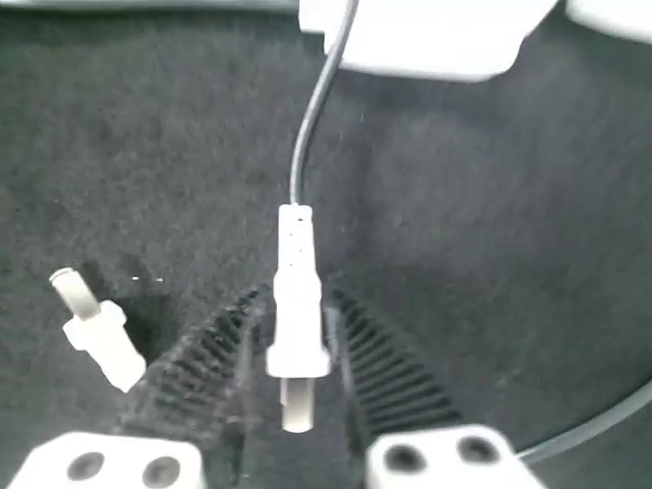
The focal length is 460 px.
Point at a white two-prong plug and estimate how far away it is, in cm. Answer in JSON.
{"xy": [297, 356], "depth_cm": 11.0}
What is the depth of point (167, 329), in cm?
14.7
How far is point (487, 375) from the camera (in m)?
0.154
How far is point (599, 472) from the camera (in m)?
0.164
